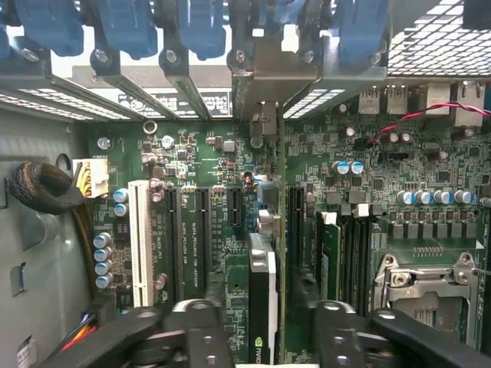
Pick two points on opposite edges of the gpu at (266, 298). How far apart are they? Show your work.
Actual span ≈ 1.3 cm
Endpoints: (248, 298), (277, 298)
Apparent span = 277 - 248 = 29 px
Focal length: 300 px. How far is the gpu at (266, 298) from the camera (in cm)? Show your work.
Distance = focal length × actual span / apparent span = 300 × 1.3 / 29 = 13.4 cm
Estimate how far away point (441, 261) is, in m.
0.212
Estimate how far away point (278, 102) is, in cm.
13.1
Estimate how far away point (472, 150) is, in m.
0.205
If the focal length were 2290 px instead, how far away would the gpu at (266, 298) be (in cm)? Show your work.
Distance = focal length × actual span / apparent span = 2290 × 1.3 / 29 = 102.7 cm
